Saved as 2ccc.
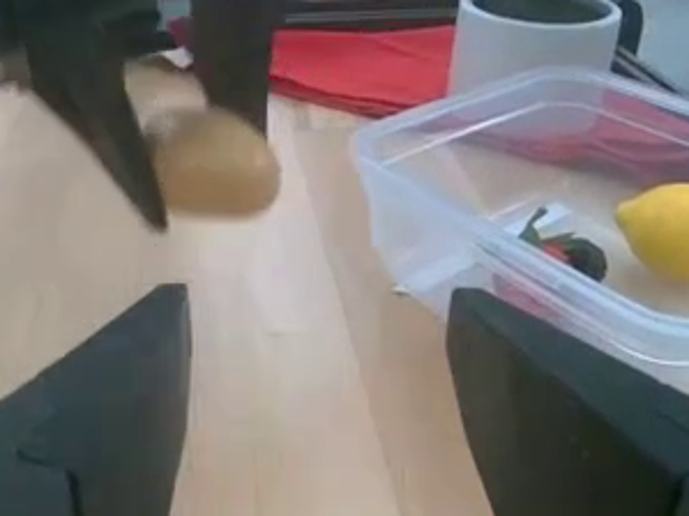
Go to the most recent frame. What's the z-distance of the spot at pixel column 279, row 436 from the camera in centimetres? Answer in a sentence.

The picture puts the spot at pixel column 279, row 436 at a depth of 28.4 centimeters.

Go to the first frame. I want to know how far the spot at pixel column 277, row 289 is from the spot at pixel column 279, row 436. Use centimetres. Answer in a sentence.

As the crow flies, the spot at pixel column 277, row 289 to the spot at pixel column 279, row 436 is 9.0 centimeters.

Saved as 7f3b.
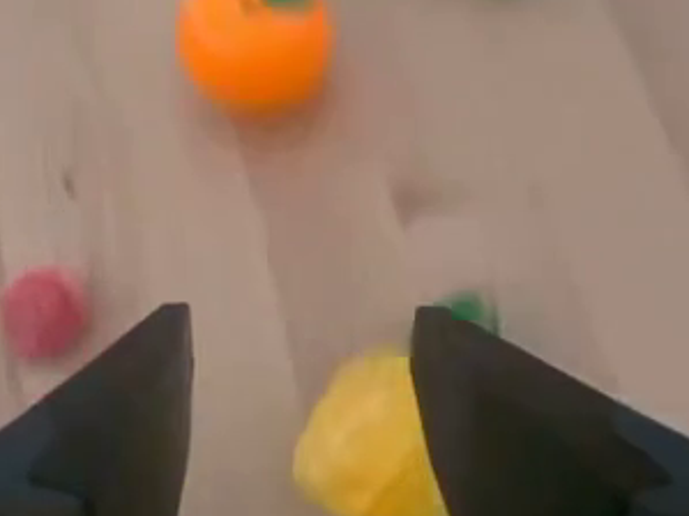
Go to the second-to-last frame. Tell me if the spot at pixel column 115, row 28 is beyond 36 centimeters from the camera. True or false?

False

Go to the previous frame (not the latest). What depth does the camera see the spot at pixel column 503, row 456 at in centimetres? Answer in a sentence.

The spot at pixel column 503, row 456 lies at roughly 9.4 centimeters from the camera.

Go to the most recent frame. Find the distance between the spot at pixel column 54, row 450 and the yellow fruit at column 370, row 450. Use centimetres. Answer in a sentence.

The yellow fruit at column 370, row 450 lies at a distance from the spot at pixel column 54, row 450 of about 15.2 centimeters.

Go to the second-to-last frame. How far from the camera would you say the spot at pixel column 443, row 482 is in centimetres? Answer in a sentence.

The spot at pixel column 443, row 482 appears at a camera distance of 27.3 centimeters.

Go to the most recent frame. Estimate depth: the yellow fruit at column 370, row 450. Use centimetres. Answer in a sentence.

The camera is separated from the yellow fruit at column 370, row 450 by 20.6 centimeters.

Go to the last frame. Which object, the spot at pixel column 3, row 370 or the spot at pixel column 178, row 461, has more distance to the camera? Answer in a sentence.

When the spot at pixel column 3, row 370 and the spot at pixel column 178, row 461 are compared by camera distance, the farther is the spot at pixel column 3, row 370.

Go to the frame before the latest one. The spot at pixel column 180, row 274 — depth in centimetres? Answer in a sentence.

The z-distance from the camera to the spot at pixel column 180, row 274 is 36.0 centimeters.

